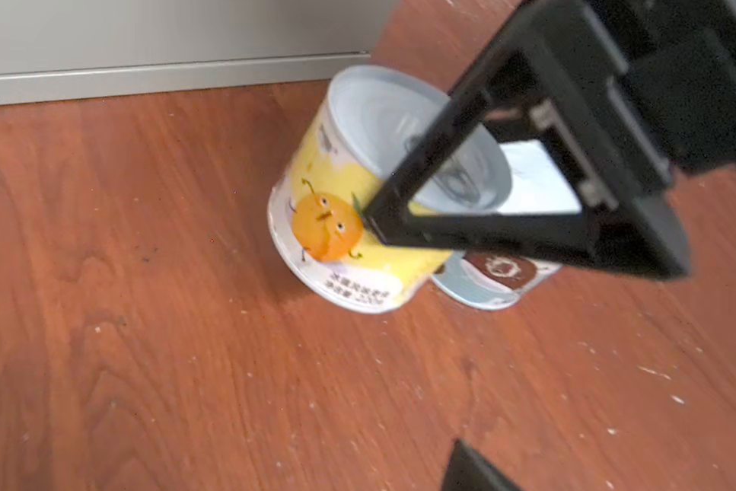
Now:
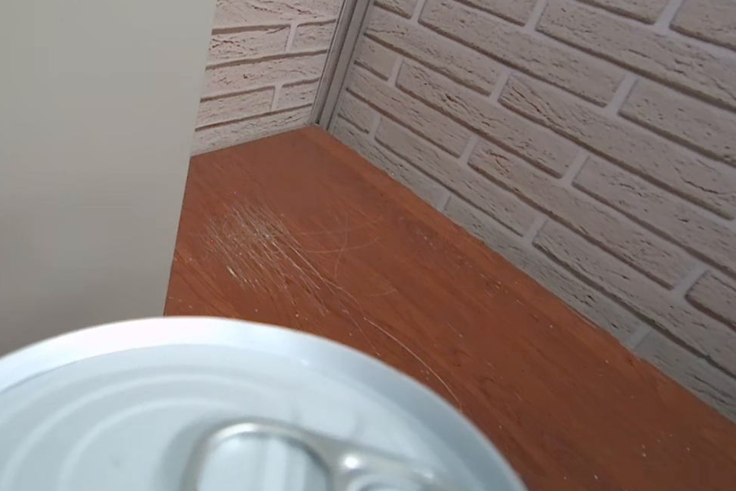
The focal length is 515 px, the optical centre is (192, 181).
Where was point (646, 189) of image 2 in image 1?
out of view
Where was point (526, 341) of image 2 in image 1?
out of view
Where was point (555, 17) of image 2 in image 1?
out of view
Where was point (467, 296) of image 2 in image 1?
hidden
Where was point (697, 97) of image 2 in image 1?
out of view
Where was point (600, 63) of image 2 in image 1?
out of view
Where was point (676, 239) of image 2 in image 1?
out of view
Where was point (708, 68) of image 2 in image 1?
out of view
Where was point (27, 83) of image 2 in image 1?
out of view
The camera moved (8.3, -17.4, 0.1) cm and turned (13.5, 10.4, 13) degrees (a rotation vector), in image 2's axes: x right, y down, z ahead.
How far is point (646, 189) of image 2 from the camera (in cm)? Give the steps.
Match in image 1: out of view, so can't triangulate
Depth ≈ 57.4 cm
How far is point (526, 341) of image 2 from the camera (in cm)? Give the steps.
Match in image 1: out of view, so can't triangulate
Depth ≈ 56.0 cm
